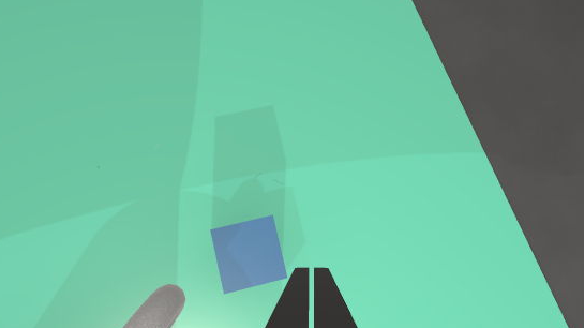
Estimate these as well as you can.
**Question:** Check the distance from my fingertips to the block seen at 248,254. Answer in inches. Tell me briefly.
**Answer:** Measured at the fingertips, my distance to the block seen at 248,254 is 4.5 in.

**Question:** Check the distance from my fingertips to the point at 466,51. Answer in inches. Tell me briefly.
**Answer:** Measured at the fingertips, my distance to the point at 466,51 is 7.8 in.

